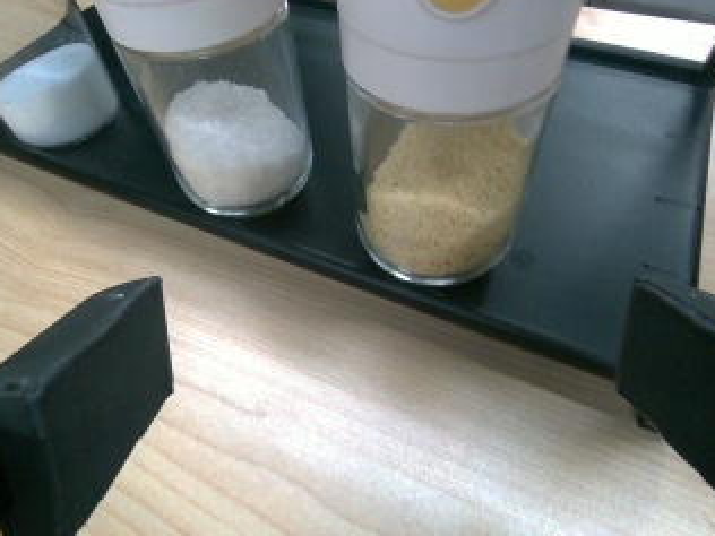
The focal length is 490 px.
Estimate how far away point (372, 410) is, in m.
0.171
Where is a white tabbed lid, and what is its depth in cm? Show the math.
Position in the image: (157, 21)
Opposite edges: (102, 22), (265, 22)
Span in the image = 265 − 102 = 163 px
True span ≈ 4.9 cm
Distance from the camera = focal length × true span ÷ span in the image = 490 × 4.9 ÷ 163 = 14.7 cm
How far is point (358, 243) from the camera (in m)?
0.200
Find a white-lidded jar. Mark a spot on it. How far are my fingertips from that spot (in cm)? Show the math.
Where the fingertips would meet: pixel (391, 292), depth ≈ 11.2 cm
White-lidded jar: pixel (204, 44), depth ≈ 14.6 cm
Forward = object depth − fingertip depth = 14.6 − 11.2 = 3.4 cm
Right of the fingertips ≈ -5.3 cm
Down from the fingertips ≈ -7.2 cm
Distance = √(forward² + right² + down²) = √(3.4² + (-5.3)² + (-7.2)²) = 9.6 cm
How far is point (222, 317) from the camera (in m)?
0.197
